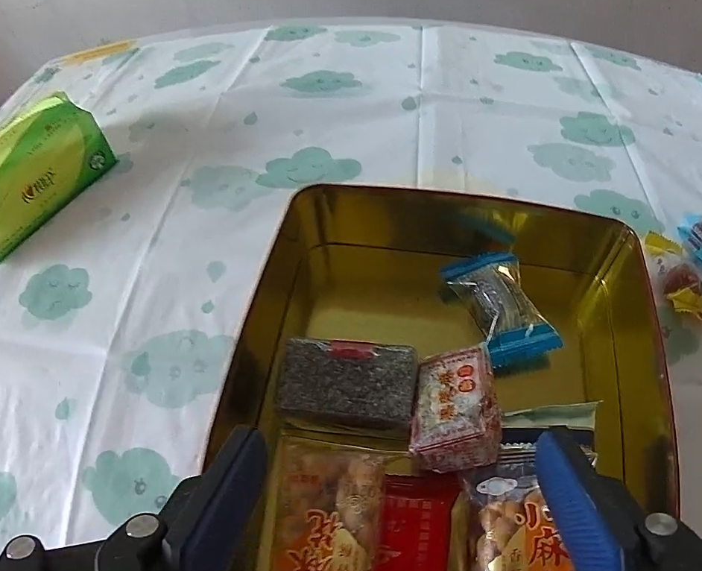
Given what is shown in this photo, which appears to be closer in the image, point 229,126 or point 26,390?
point 26,390

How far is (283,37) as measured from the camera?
440 millimetres

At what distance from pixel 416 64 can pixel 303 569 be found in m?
0.396

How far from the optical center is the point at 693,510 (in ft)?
0.516

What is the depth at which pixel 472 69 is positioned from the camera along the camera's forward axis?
377mm

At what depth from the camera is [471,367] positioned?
7.08 inches

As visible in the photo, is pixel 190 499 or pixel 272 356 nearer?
pixel 190 499

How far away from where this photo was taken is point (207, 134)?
34.2 centimetres

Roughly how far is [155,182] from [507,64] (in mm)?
330

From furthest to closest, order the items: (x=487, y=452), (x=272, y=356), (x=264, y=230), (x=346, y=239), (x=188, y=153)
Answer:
(x=188, y=153), (x=264, y=230), (x=346, y=239), (x=272, y=356), (x=487, y=452)

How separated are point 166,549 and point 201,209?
0.833 ft

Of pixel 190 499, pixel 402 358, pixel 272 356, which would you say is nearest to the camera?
pixel 190 499

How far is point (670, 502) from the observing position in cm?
12.4

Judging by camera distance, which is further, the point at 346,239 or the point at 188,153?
the point at 188,153

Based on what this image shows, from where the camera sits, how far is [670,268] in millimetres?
223

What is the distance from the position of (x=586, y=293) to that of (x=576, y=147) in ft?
0.455

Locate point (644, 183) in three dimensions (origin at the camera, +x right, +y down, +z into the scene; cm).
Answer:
(21.5, -8.0, 28.5)

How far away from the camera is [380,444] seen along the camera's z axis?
0.177 metres

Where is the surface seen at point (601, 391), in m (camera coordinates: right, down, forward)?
(0.124, 0.052, 0.200)

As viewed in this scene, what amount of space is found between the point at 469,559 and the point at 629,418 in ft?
0.326

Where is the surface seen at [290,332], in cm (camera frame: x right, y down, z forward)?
(-3.1, 2.3, 23.0)

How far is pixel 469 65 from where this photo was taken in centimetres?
38.3

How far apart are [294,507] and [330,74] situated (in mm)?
351
